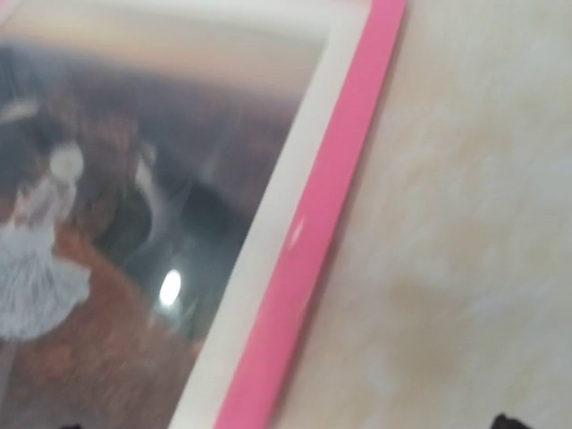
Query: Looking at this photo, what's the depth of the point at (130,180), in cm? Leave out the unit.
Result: 25.8
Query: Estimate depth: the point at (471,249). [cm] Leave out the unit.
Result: 23.2
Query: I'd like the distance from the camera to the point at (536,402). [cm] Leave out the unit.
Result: 19.9
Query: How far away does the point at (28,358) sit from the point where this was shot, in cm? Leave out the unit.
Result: 21.7
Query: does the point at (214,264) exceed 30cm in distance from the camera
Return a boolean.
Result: false
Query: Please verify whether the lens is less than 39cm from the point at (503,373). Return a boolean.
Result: true
